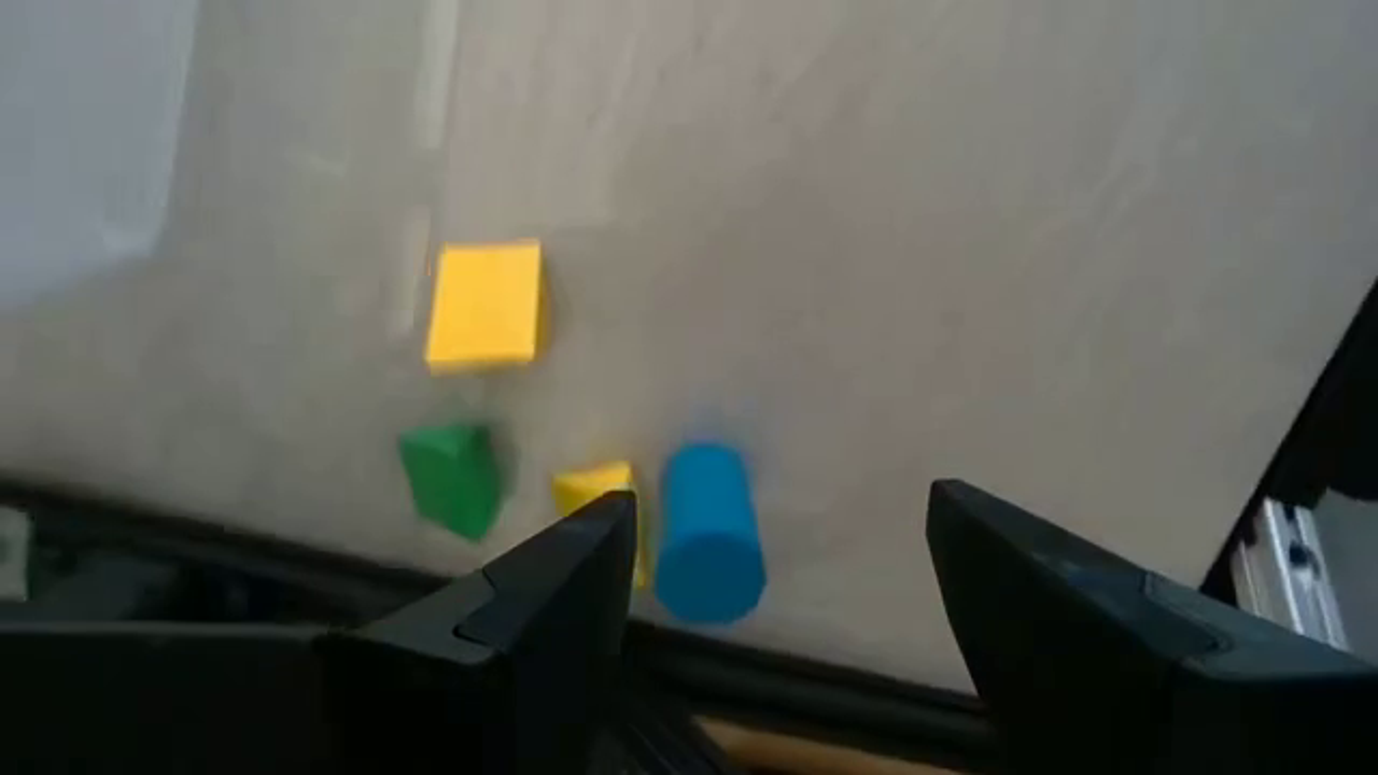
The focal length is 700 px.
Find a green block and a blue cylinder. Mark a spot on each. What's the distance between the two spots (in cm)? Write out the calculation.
Green block: pixel (448, 474), depth: about 21.7 cm
Blue cylinder: pixel (709, 530), depth: about 18.0 cm
Offset in the image plane: about 8.1 cm
Depth offset = 21.7 - 18.0 = 3.7 cm
Total distance = sqrt(offset in the image plane^2 + depth offset^2) = sqrt(8.1^2 + 3.7^2) = 8.9 cm
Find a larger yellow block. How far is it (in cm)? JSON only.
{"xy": [485, 304], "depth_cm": 19.9}
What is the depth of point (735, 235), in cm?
21.3
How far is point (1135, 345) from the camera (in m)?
0.229
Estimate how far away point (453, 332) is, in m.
0.195
